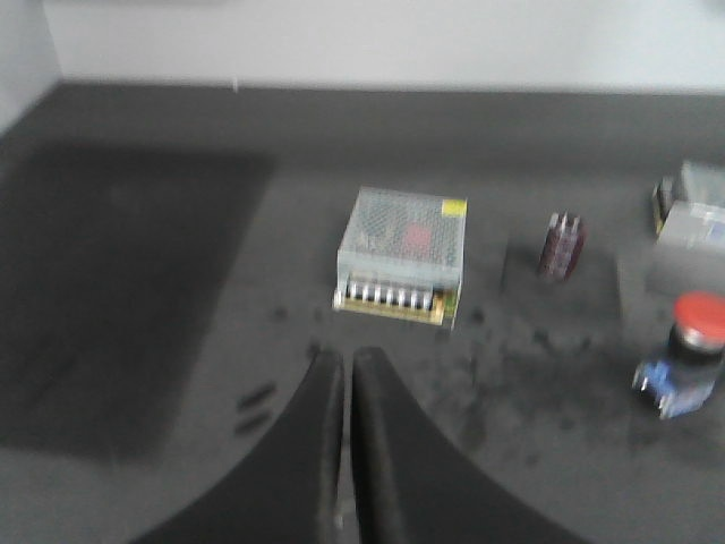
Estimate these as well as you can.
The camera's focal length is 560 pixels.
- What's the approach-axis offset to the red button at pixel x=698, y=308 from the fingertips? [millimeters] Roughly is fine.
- For the fingertips to be even with the red button at pixel x=698, y=308, the arm must advance 205mm.
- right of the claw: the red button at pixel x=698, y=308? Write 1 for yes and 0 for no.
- 1
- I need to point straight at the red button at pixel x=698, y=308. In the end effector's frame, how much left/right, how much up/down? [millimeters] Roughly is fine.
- The alignment correction needed for the red button at pixel x=698, y=308 in the gripper's frame is 218mm to the right and 91mm down.
